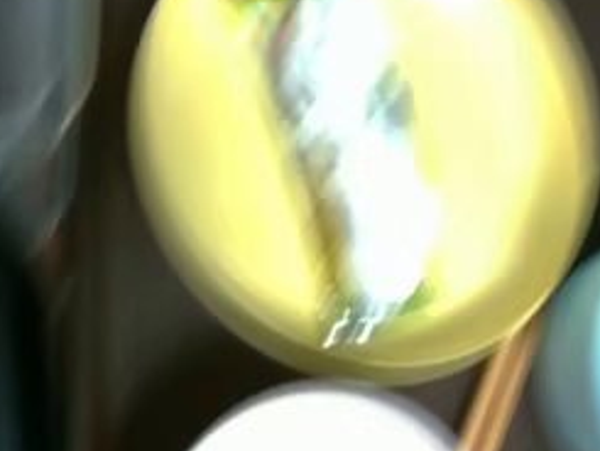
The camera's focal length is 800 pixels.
Question: I'd like the distance from the camera to point (228, 327).
Answer: 288 mm

Question: Which of the two, point (295, 447) or point (517, 405), is further from the camera?
Answer: Point (517, 405)

Question: I want to know how far point (18, 300) is from the camera.
Answer: 256 mm

Question: In this picture, how far from the camera is point (55, 363)?
Answer: 256 mm

Question: How far into the scene is point (128, 224), counting from the camera?
Answer: 278 mm

Question: What depth would a depth sensor at the camera report for point (79, 408)?
Answer: 258 mm

Question: Measure the straight-line distance from point (295, 447) to point (128, 224).
Answer: 97 mm

Question: How far is point (55, 363) from point (228, 327)?
Answer: 64 mm

